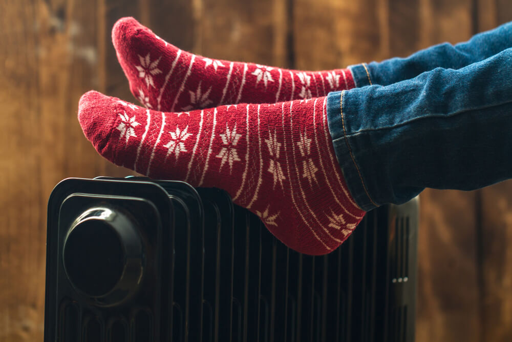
How far should the jaws open to grab the heater control knob (metres)? Round it.
Approx. 0.07 meters
Hey, how wide's the red sock near [238, 161] (metres)? Round it.
Approx. 0.08 meters
Measure longest side of the red sock near [238, 161]. (Unit: metres) Round it.
Approx. 0.27 meters
Which is farther from the spot the photo was taken from, the rolled up jeans cuff near [346, 153] or the heater control knob?
The rolled up jeans cuff
